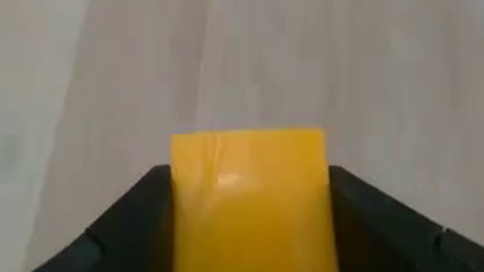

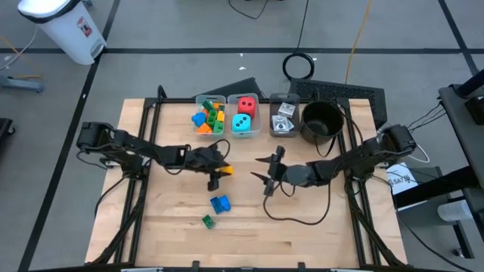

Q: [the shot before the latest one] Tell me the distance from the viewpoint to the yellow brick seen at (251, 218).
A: 9.4 cm
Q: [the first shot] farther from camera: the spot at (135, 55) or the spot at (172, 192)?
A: The spot at (135, 55)
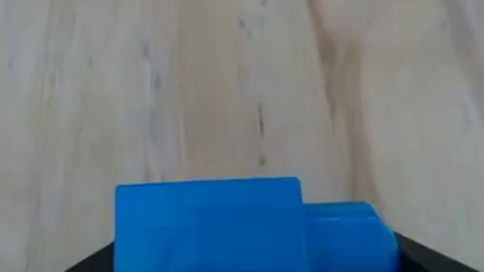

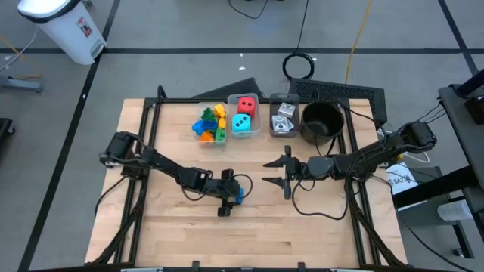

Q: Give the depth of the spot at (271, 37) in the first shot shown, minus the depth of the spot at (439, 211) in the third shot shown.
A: 6.0 cm
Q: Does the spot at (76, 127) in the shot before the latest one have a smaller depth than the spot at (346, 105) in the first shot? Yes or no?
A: Yes
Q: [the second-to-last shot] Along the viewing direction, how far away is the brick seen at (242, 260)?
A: 8.7 cm
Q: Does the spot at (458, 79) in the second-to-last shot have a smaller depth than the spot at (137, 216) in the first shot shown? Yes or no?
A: No
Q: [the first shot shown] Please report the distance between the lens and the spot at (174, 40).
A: 18.5 cm
